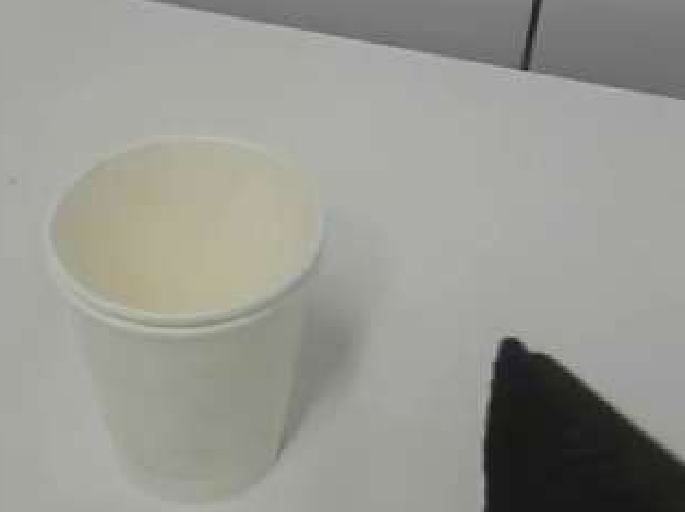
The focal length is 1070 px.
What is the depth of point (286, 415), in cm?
33.3
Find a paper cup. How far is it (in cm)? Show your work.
Position in the image: (184, 245)
Edges: (135, 476), (205, 137)
Apparent span = √((205 − 135)² + (476 − 137)²) = 346 px
Physical span ≈ 10.0 cm
Depth = focal length × physical span / apparent span = 1070 × 10.0 / 346 = 30.9 cm
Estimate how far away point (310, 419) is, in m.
0.332
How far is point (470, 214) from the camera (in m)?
0.412
